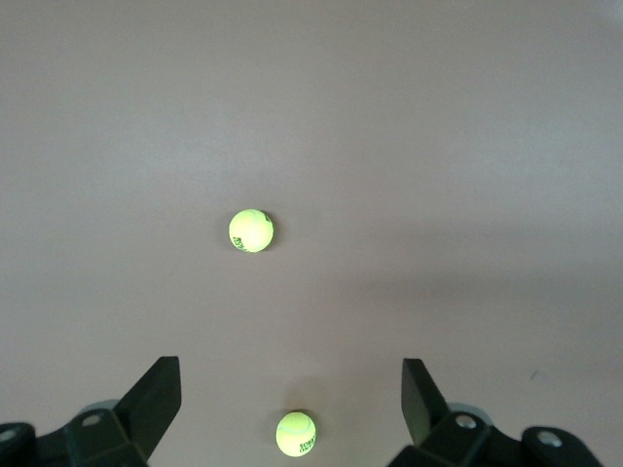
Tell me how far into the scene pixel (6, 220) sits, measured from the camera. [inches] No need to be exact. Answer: 25 inches.
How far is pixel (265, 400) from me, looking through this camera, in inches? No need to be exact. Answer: 26 inches.
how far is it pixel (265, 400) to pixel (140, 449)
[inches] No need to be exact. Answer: 23 inches.
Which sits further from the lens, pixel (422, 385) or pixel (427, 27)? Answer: Pixel (427, 27).
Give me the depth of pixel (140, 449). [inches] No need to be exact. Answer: 5 inches.
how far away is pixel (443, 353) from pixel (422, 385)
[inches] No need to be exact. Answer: 22 inches.
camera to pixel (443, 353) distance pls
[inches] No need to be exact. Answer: 25 inches.
